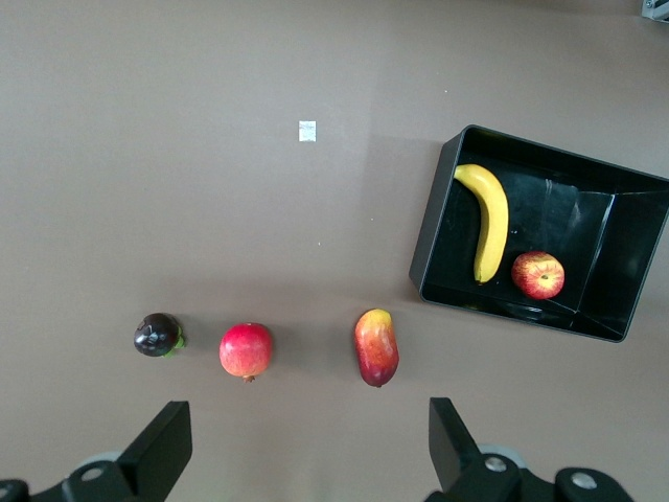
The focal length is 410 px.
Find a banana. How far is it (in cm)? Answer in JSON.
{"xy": [489, 215], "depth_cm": 60.4}
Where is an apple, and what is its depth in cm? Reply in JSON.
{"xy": [538, 275], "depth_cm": 59.3}
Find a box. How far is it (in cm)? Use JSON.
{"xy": [627, 220], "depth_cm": 62.5}
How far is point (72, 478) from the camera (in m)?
0.10
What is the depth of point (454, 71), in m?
0.60
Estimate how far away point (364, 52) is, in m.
0.59
